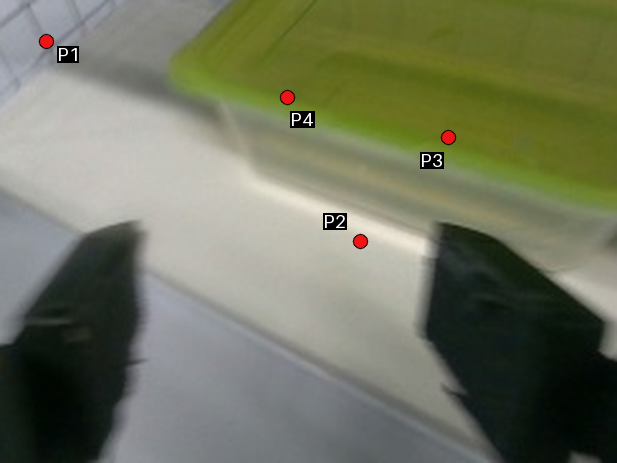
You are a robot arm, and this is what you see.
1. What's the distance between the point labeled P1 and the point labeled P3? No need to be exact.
21cm
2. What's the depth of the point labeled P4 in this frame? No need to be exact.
17cm
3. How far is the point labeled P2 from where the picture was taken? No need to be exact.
20cm
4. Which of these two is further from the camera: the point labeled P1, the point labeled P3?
the point labeled P1
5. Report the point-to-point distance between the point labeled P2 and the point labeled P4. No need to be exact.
6cm
